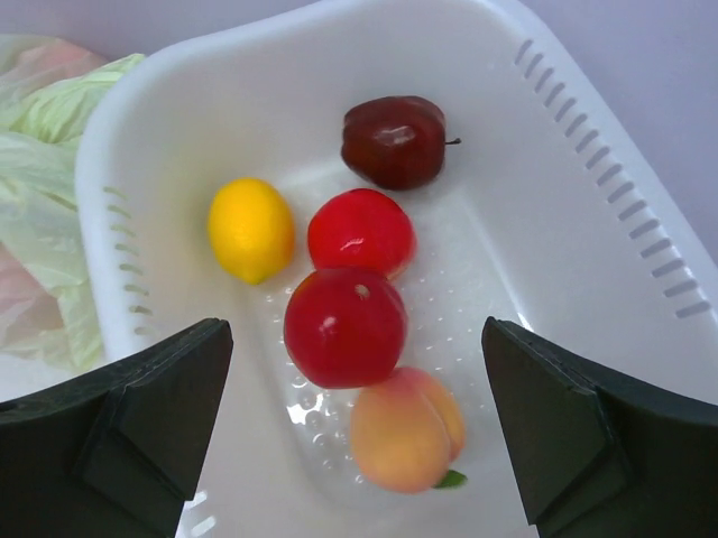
Measured at the fingertips, my distance to the red fruit is 83 millimetres.
The peach is located 153 millimetres from the end effector's fingertips.
Looking through the camera, the dark red apple is about 329 millimetres away.
Measured sideways from the fingers, the position of the basket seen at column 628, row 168 is 149 millimetres to the right.
The yellow lemon is located 193 millimetres from the end effector's fingertips.
To reach the dark red apple, the hand has to go right.
Along the tool axis, the basket sits beyond the tool tip by 110 millimetres.
